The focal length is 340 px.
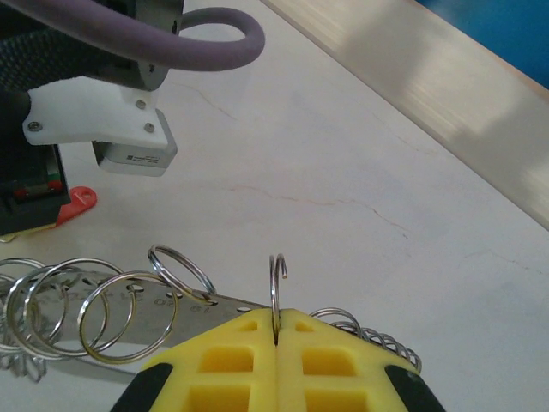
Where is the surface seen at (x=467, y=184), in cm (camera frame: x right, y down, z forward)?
(27.6, -3.1, 47.3)

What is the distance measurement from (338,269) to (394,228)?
0.098 m

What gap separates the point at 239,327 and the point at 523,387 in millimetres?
342

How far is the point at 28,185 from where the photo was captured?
0.154 metres

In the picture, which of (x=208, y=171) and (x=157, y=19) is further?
(x=208, y=171)

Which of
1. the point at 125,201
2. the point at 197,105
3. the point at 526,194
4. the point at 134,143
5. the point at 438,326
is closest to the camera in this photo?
the point at 134,143

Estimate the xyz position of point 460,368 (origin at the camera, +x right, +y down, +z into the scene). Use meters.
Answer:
(0.161, 0.139, 0.286)

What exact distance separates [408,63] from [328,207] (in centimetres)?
33.5

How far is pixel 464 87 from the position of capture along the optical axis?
498 mm

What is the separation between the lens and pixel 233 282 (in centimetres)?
26.7

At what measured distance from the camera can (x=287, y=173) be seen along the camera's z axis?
36.4 cm

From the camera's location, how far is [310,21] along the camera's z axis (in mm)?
620

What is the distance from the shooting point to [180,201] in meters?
0.297

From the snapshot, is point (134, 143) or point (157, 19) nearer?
point (157, 19)

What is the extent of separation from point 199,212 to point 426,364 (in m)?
0.231

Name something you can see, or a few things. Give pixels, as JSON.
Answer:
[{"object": "open wire keyring", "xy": [275, 287]}]

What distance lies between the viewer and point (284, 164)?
0.371m

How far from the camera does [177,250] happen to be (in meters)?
0.268
